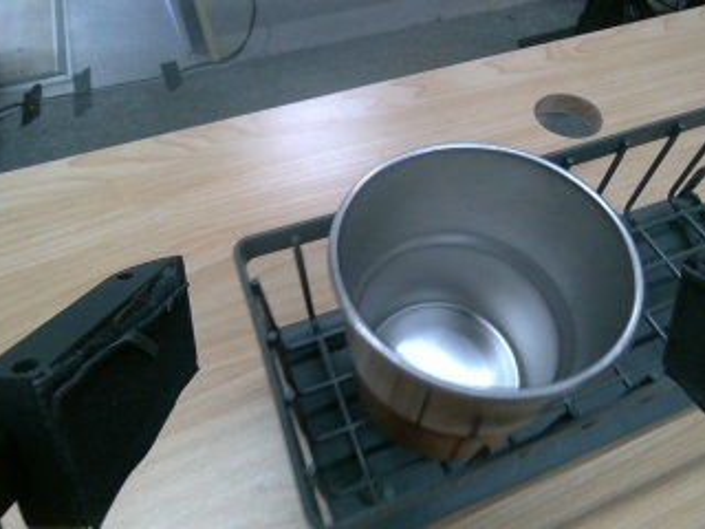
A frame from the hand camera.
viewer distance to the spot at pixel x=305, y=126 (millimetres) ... 347
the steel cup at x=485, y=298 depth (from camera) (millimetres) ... 187
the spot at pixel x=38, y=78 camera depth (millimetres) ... 1500
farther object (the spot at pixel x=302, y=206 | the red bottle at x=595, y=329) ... no red bottle in view
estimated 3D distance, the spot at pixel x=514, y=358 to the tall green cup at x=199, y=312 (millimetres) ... no tall green cup in view
